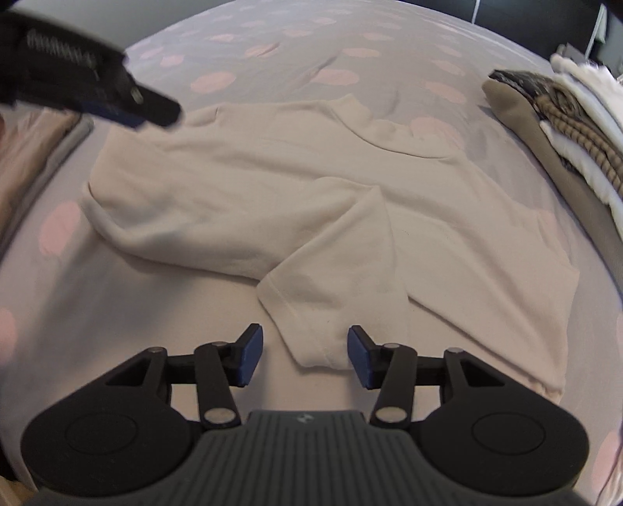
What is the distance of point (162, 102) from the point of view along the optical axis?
0.403 feet

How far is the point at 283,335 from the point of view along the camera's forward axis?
18.1 centimetres

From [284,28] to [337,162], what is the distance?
20.62 inches

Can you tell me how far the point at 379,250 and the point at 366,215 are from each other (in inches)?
1.00

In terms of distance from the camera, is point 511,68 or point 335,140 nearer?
point 335,140

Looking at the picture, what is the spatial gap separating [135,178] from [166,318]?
0.478ft

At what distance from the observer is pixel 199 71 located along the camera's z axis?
393 millimetres

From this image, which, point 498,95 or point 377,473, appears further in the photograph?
point 498,95

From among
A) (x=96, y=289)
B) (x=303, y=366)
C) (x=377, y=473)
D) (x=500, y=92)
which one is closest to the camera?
(x=377, y=473)

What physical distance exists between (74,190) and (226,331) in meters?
0.278

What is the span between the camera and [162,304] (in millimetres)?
197

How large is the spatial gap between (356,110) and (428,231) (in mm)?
167

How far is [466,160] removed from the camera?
0.895 feet

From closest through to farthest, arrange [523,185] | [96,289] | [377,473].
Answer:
1. [377,473]
2. [96,289]
3. [523,185]

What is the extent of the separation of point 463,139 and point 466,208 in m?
0.136

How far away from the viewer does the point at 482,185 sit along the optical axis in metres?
0.260

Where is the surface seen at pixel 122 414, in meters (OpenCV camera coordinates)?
(-0.042, 0.034, 0.049)

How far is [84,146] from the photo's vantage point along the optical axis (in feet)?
1.006

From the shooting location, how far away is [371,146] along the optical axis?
0.282m

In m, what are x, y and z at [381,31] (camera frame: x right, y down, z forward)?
(0.181, -0.571, 0.538)

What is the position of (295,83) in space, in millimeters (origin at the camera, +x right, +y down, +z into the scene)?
(-18, -253, 359)

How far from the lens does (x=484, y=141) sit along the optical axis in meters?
0.319

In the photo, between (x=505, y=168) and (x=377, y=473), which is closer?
(x=377, y=473)
